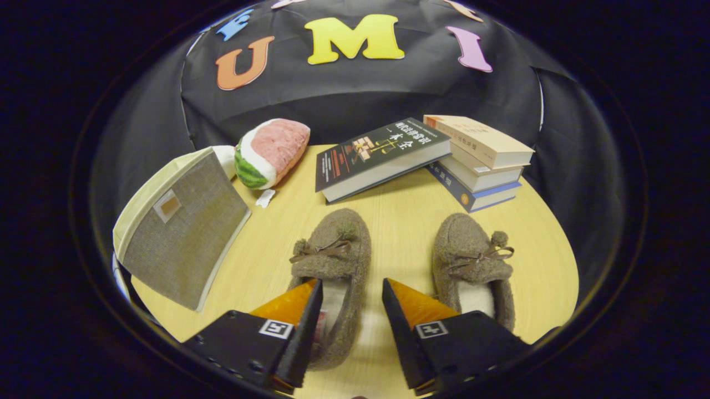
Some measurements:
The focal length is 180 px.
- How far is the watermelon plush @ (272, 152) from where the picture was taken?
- ~344 millimeters.
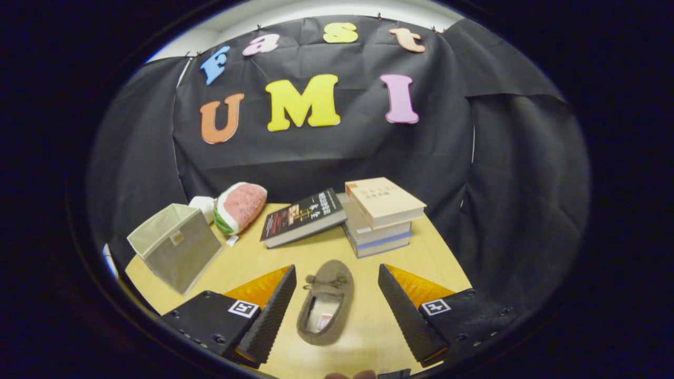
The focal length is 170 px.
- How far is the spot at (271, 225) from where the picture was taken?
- ~494 millimeters.
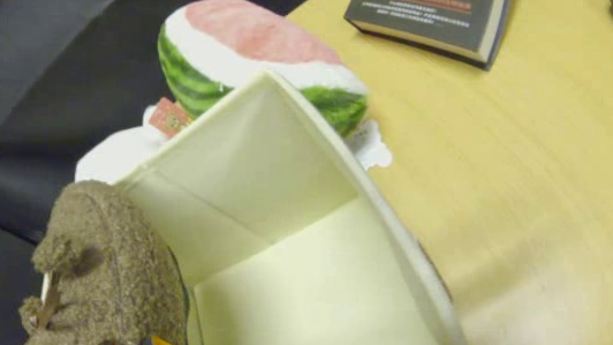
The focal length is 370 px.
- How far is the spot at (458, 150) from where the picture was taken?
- ~303 millimeters.
